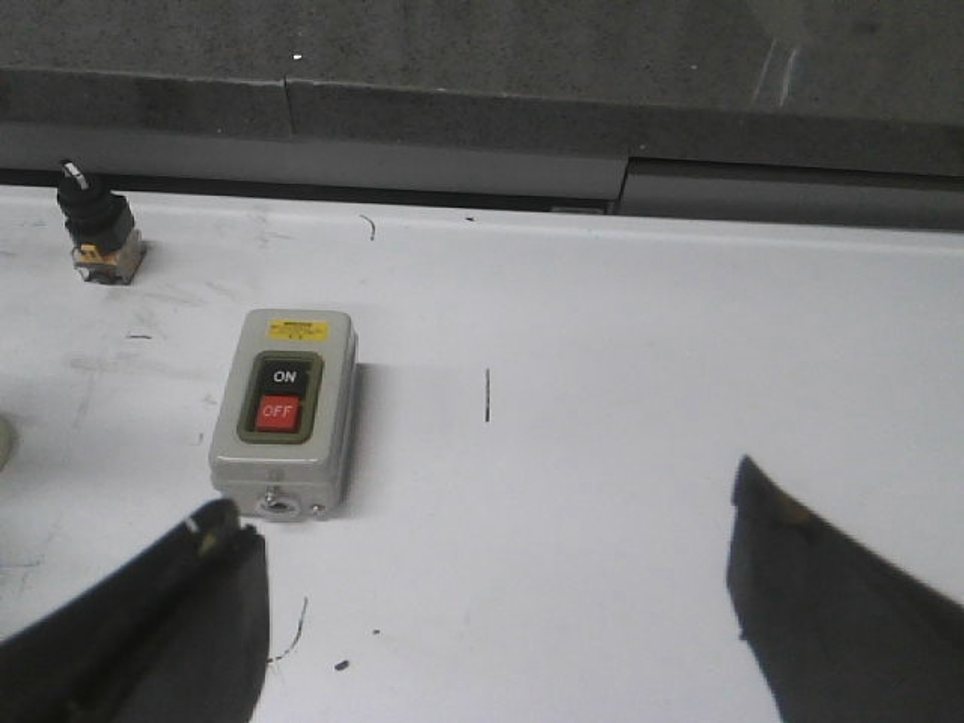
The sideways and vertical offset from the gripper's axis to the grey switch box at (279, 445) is 9.5 cm to the left and 9.1 cm down.
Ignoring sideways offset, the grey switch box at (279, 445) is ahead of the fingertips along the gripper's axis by 20.2 cm.
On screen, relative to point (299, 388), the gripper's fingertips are lower.
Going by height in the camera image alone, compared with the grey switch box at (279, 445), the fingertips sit lower.
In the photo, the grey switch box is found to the left of the gripper.
